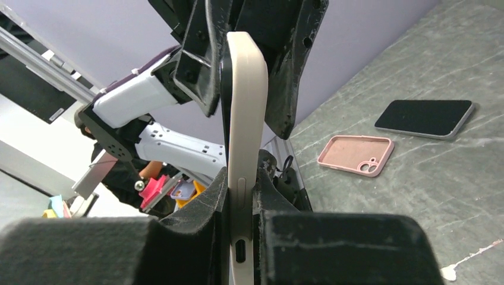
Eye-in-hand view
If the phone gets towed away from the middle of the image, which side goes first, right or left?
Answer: right
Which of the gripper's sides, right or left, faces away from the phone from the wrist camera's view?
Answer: left
